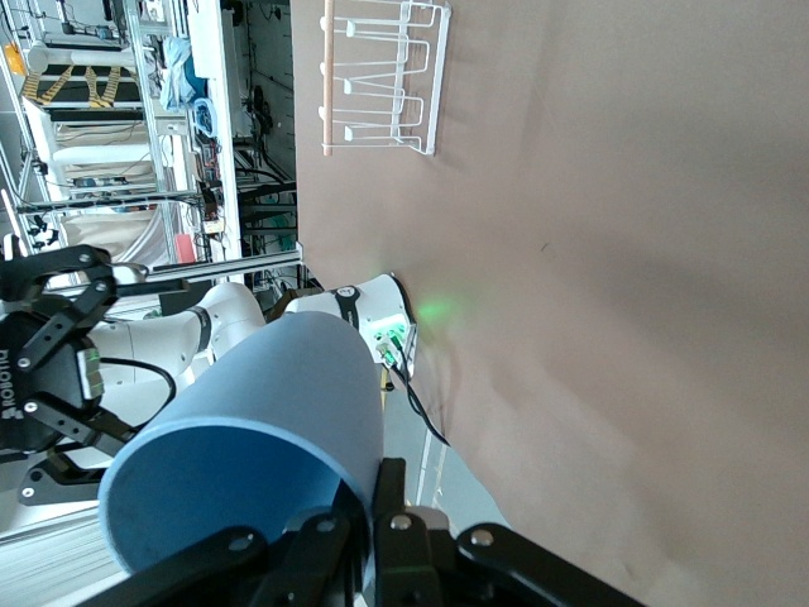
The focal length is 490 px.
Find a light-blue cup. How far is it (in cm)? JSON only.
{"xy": [254, 449], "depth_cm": 20.0}
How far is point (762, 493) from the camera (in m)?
0.492
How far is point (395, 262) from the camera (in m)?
1.104
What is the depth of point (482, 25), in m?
0.709
